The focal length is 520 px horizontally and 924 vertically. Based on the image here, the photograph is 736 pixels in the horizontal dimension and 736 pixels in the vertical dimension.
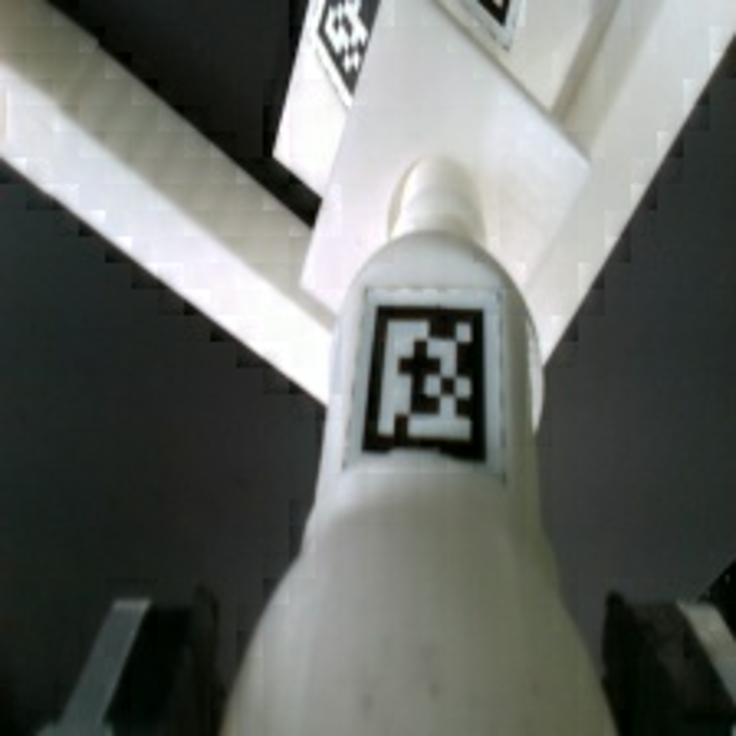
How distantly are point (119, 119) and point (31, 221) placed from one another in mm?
69

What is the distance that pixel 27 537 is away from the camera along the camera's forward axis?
297 millimetres

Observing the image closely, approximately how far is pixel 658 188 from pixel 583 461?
83 mm

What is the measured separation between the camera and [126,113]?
0.605ft

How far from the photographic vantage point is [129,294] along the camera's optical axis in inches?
9.05

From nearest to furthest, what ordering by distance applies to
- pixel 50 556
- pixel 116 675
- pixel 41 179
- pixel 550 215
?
pixel 116 675, pixel 550 215, pixel 41 179, pixel 50 556

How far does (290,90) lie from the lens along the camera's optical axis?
0.18 meters

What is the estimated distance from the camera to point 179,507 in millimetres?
278

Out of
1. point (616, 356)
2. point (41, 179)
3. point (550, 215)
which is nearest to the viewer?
point (550, 215)

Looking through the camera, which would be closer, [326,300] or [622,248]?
[326,300]

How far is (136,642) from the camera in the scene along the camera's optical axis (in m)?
0.08

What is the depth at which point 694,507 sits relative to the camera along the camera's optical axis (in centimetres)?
25.4

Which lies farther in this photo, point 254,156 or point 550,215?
point 254,156

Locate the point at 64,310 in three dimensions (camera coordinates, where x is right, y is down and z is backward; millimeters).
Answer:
(-140, -13, -235)

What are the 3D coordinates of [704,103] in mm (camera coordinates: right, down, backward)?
(116, -51, -182)

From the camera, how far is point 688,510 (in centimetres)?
25.5

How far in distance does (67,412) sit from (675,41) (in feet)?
0.88

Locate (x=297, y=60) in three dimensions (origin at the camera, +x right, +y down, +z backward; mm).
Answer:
(-26, -59, -179)

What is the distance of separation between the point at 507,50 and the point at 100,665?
14.3 cm

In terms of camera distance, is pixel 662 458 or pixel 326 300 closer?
pixel 326 300

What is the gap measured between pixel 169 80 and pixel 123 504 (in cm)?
14.7

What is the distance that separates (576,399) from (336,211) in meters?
0.13

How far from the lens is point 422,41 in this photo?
141 mm
